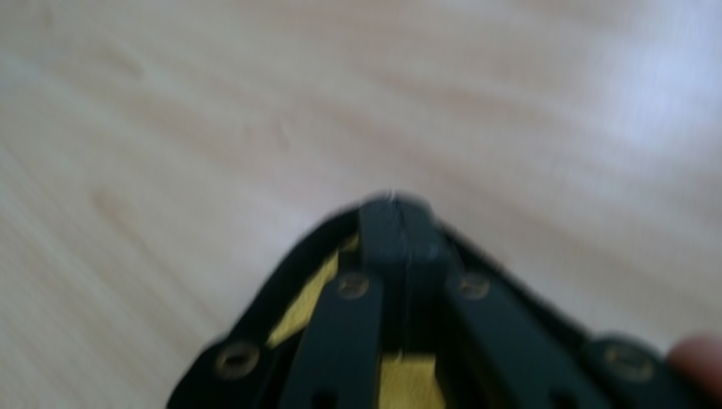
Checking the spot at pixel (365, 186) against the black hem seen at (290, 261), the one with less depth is the black hem seen at (290, 261).
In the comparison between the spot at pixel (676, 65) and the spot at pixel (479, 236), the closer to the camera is the spot at pixel (479, 236).
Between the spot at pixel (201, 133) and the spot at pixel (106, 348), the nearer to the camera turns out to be the spot at pixel (106, 348).
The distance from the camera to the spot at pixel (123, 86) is 17.1 cm.
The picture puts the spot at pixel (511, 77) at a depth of 16.1 cm.
